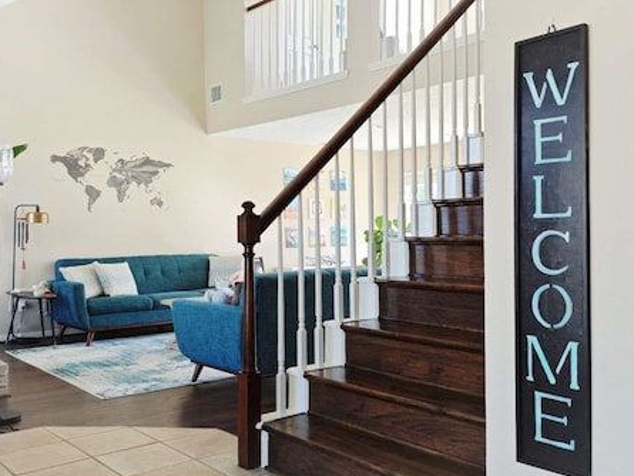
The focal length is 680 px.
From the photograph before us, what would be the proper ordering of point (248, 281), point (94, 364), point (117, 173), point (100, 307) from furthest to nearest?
1. point (117, 173)
2. point (100, 307)
3. point (94, 364)
4. point (248, 281)

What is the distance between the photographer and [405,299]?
125 inches

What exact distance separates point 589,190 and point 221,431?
2.58 m

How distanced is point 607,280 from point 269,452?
5.98 feet

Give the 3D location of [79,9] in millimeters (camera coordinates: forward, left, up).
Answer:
(7649, 2697, 2591)

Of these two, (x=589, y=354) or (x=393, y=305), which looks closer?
(x=589, y=354)

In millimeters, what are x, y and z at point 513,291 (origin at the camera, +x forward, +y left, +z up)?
(1807, -525, -143)

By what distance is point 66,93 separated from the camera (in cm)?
755

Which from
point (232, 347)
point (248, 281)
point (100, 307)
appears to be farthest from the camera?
point (100, 307)

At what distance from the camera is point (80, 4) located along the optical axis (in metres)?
7.66

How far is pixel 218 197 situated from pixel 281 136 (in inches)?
45.4

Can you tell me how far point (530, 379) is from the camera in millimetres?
1772

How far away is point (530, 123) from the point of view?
1747 millimetres

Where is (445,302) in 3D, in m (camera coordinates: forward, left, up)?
(2.97, -0.56, -0.29)

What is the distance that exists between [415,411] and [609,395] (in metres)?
1.03

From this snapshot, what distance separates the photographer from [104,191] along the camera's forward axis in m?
7.81

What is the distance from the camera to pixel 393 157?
10.0 meters

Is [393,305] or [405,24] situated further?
[405,24]

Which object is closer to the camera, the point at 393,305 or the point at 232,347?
the point at 393,305

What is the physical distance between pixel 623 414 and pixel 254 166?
793 centimetres

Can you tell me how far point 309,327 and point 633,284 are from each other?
3080mm

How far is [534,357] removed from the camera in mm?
1757

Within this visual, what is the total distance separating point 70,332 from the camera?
293 inches
